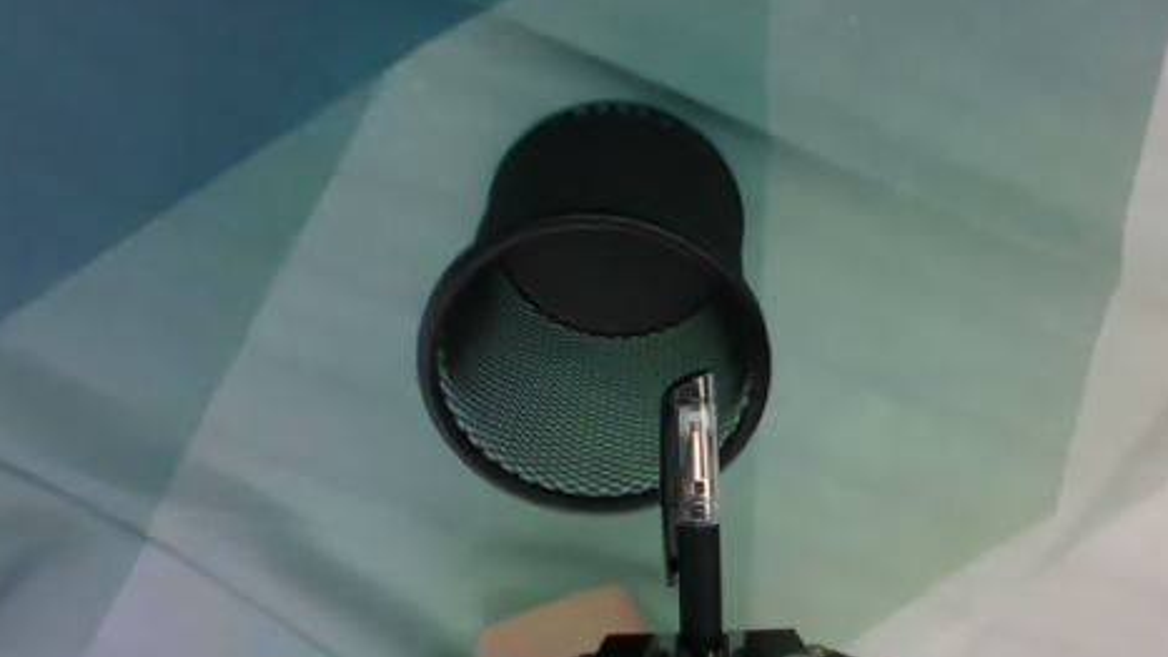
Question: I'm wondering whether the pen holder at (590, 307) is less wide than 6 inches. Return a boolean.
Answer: true

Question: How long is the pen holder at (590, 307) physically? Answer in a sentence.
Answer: At full length, the pen holder at (590, 307) measures close to 4.8 inches.

